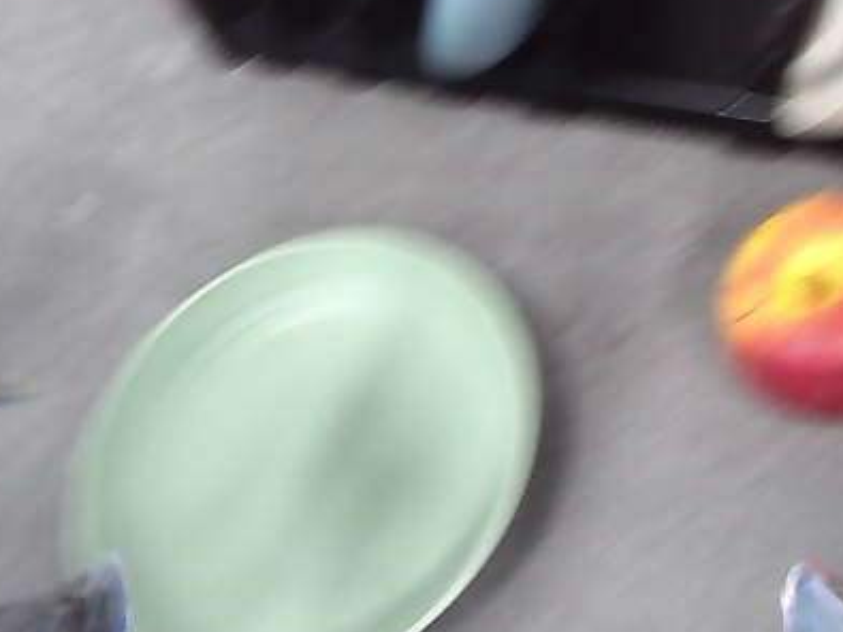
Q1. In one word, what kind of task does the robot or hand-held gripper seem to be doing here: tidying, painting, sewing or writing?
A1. tidying

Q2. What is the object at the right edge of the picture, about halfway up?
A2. a red and yellow fruit

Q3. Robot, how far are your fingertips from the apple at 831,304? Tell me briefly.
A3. roughly 221 mm

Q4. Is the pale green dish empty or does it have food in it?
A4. empty

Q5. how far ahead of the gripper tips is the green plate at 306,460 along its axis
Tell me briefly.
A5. About 267 mm, forward only.

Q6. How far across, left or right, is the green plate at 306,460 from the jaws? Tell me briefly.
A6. Best guess: 68 mm left.

